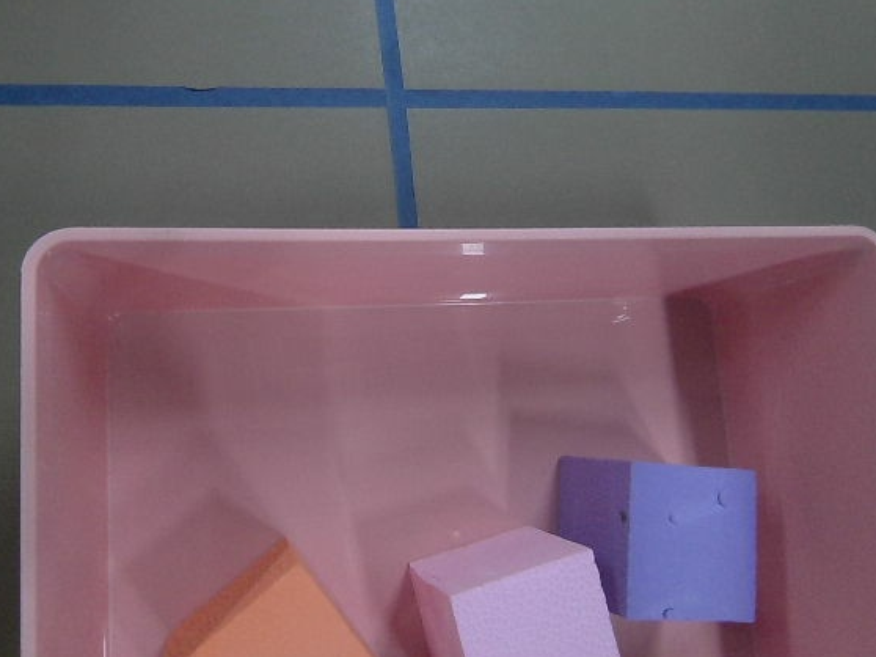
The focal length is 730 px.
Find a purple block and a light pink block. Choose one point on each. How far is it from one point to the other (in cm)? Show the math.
Purple block: at (669, 530), depth ≈ 29.4 cm
Light pink block: at (512, 601), depth ≈ 27.3 cm
Offset in the image plane ≈ 7.0 cm
Depth offset = 29.4 − 27.3 = 2.1 cm
Distance = √(offset in the image plane² + depth offset²) = √(7.0² + 2.1²) = 7.3 cm
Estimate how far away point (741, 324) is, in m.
0.37
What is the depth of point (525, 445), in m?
0.35
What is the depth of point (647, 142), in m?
0.40
